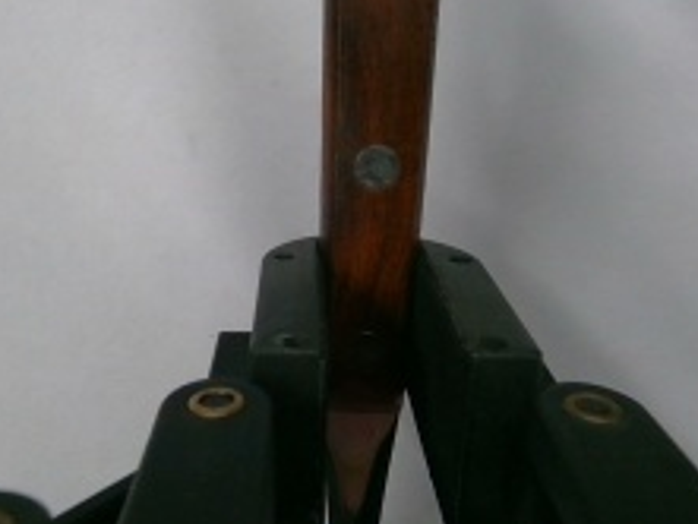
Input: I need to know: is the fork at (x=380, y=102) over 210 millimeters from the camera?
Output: no
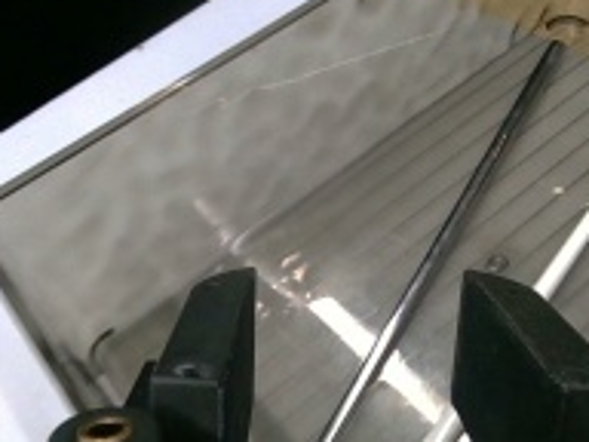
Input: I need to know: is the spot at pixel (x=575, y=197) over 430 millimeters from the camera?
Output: no
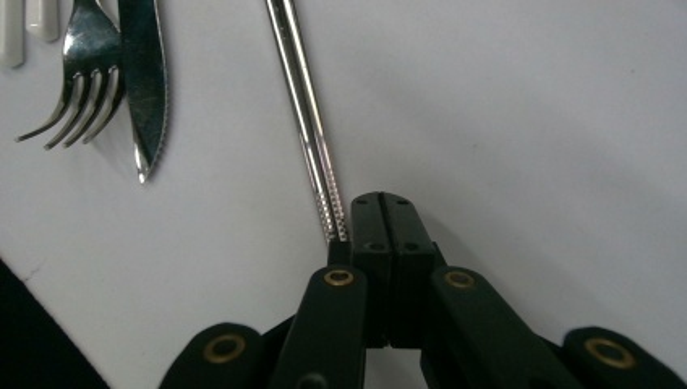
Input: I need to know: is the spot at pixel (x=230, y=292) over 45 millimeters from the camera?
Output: yes
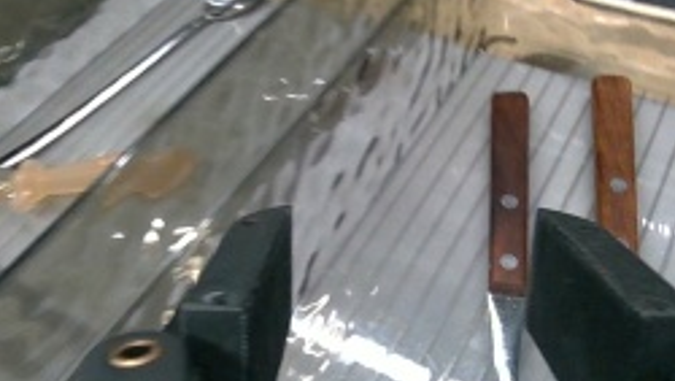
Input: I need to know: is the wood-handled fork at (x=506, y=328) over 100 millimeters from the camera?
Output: yes
